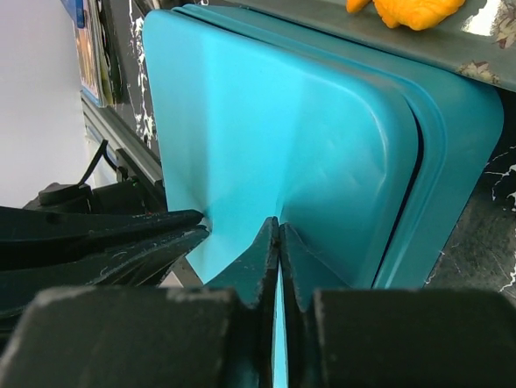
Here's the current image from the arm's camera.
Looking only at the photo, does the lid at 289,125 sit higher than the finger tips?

yes

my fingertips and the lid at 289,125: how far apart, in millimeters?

about 46 mm

